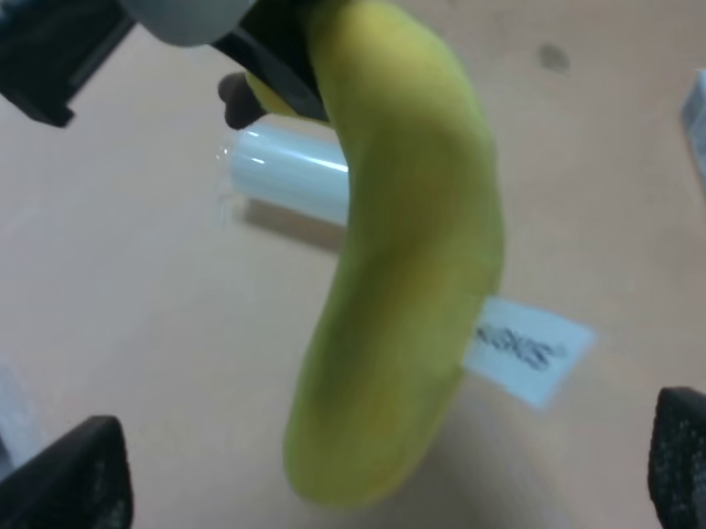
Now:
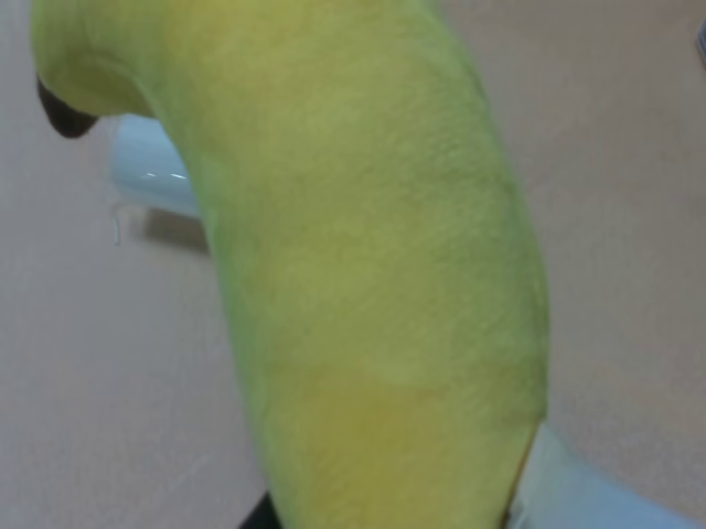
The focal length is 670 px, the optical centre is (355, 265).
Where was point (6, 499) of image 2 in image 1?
[125, 412]
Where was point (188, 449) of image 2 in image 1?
[268, 385]
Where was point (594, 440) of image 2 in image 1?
[574, 401]
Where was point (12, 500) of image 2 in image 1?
[130, 414]
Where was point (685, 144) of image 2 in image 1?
[657, 198]
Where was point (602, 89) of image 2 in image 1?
[598, 153]
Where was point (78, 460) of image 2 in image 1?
[184, 387]
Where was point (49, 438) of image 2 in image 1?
[162, 370]
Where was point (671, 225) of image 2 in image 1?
[642, 254]
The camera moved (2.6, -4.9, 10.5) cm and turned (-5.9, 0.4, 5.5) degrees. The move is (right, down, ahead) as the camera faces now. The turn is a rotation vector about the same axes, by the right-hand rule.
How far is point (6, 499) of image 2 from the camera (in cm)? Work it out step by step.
Same point in image 1: (125, 412)
Lens distortion: small
With the camera's turn undone = (125, 412) rotated by (5.9, -0.4, -5.5) degrees = (136, 362)
Shift in y = 362 − 499 = -137 px
Pixels from centre = 362 − 265 = 97 px
Depth = (focal length × move down − pixels from centre × move ahead) / shift = (670 × (-4.9) − 97 × 10.5) / (-137) = (-3283 − 1018.5) / (-137) = -4301.5 / (-137) = 31.4 cm
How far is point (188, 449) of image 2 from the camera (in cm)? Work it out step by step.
Same point in image 1: (268, 385)
Lens distortion: small
With the camera's turn undone = (268, 385) rotated by (5.9, -0.4, -5.5) degrees = (273, 323)
Shift in y = 323 − 449 = -126 px
Pixels from centre = 323 − 265 = 58 px
Depth = (focal length × move down − pixels from centre × move ahead) / shift = (670 × (-4.9) − 58 × 10.5) / (-126) = (-3283 − 609) / (-126) = -3892 / (-126) = 30.9 cm
